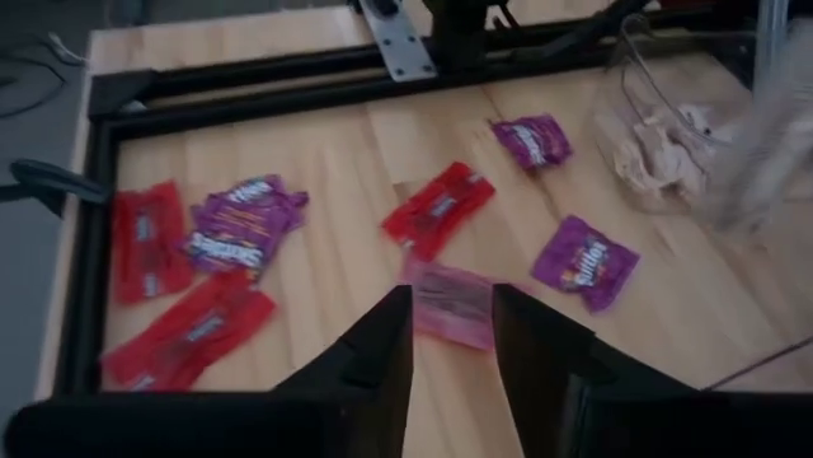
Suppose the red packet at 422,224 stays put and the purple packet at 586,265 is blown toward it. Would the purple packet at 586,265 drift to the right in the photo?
No
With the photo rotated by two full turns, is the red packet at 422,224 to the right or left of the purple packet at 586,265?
Left
